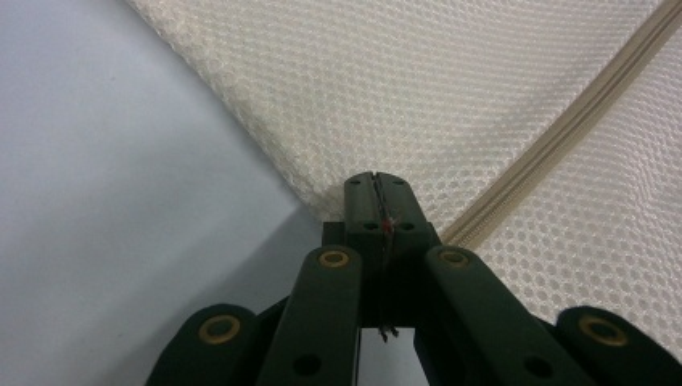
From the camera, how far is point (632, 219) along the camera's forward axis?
0.425 feet

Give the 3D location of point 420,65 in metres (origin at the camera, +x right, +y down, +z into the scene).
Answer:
(0.030, -0.049, 0.133)

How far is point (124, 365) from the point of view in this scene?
93 millimetres

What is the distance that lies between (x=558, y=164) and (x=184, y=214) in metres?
0.134

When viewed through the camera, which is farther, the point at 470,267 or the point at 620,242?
the point at 620,242

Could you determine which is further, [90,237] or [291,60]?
[291,60]

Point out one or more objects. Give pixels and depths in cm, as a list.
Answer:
- zipper tape (565, 135): 13.5 cm

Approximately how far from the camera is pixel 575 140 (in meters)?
0.136

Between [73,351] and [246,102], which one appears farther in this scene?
[246,102]

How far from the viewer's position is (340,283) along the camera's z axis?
0.063m

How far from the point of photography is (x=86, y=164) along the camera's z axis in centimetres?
10.5

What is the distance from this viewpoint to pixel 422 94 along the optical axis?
5.12 inches

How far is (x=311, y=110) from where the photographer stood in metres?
0.121

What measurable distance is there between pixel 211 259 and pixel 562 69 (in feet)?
0.508

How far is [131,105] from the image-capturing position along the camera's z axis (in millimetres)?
112

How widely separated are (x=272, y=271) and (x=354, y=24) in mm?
95

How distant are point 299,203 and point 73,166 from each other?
69mm

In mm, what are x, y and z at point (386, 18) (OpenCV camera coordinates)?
(18, -69, 136)
